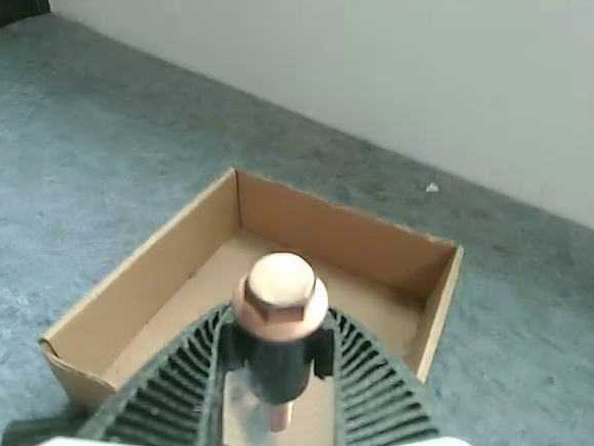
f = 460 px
(1) Has the open cardboard box at (138, 290) got more than 0.4 m of space between it and the camera? Return JSON.
Solution: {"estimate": false}
(2) Has point (100, 171) got more than 0.47 m of space between it and the camera? Return JSON.
Solution: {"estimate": false}
(3) Has point (349, 432) got more than 0.063 m of space between it and the camera? Return JSON.
Solution: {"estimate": true}
(4) Has the pale wall at (428, 70) got more than 0.84 m of space between it and the camera? Return JSON.
Solution: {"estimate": false}
(5) Has point (199, 107) got more than 0.2 m of space between it and the camera? Return JSON.
Solution: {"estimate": true}
(6) Has the copper bolt at (280, 290) got more than 0.2 m of space between it and the camera? Return JSON.
Solution: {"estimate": false}
(7) Is it point (419, 407) or the black sleeve at (273, 364) that's closer to the camera? Return JSON.
Solution: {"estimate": "point (419, 407)"}
(8) Tell me the distance from the viewpoint to point (175, 166). Measure in metres. Return JSON.
Solution: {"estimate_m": 0.38}
